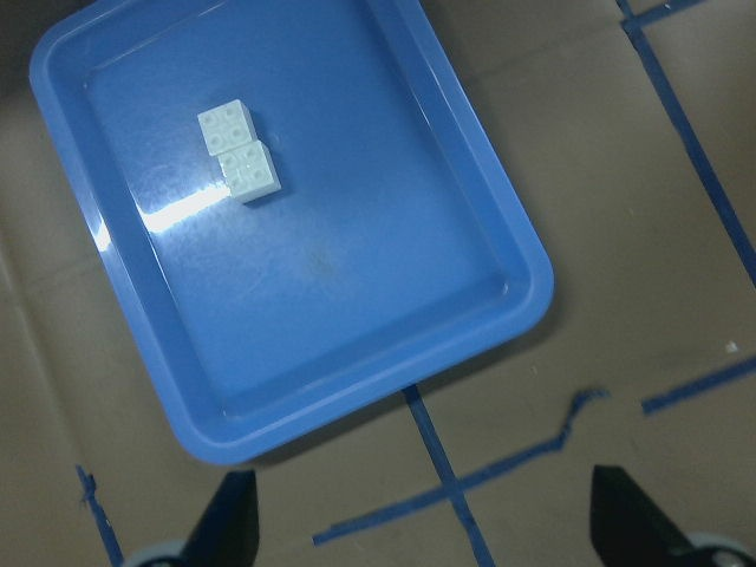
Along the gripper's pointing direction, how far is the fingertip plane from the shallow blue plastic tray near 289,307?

229 mm.

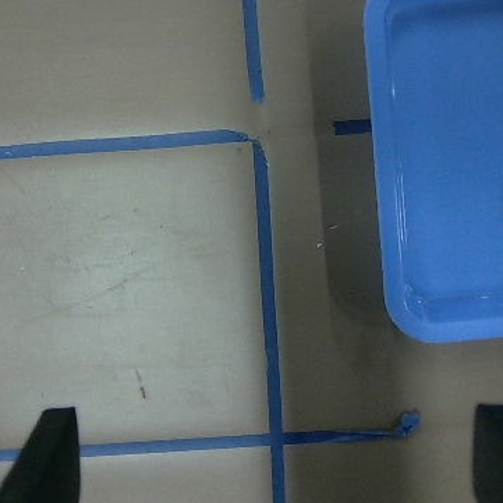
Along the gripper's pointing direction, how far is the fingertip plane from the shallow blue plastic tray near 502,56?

329 mm.

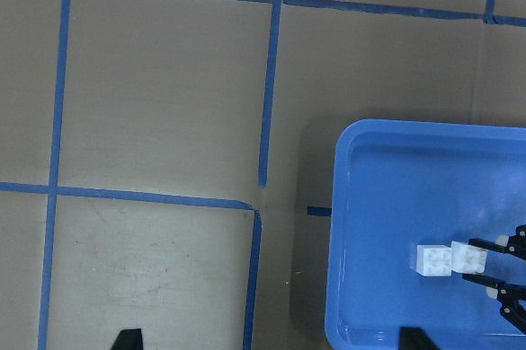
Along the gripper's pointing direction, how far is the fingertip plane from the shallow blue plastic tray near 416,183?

333 mm.

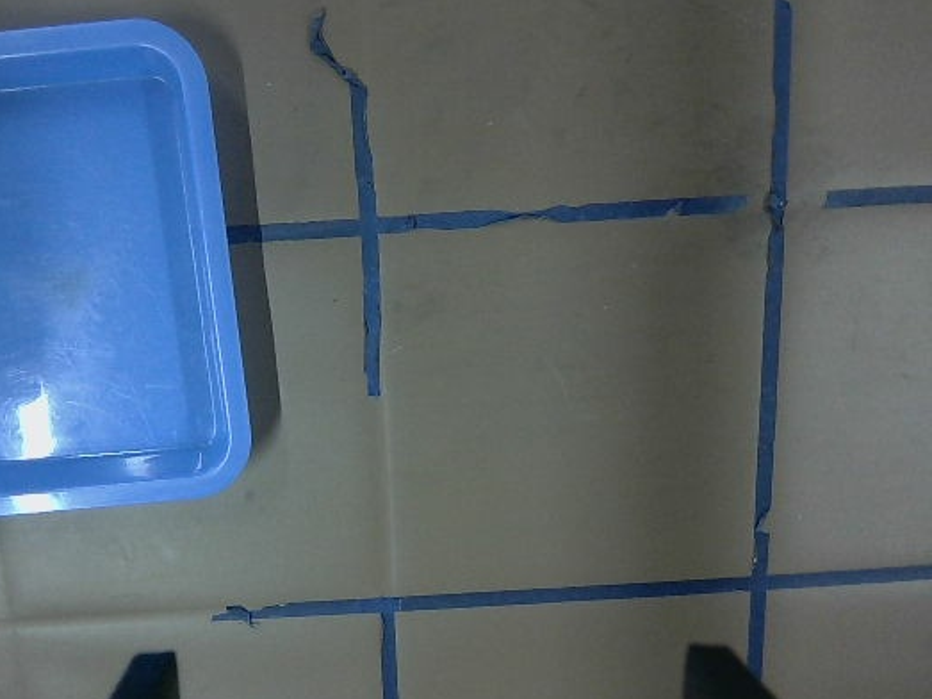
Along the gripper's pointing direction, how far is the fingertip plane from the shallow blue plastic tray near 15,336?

339 mm.

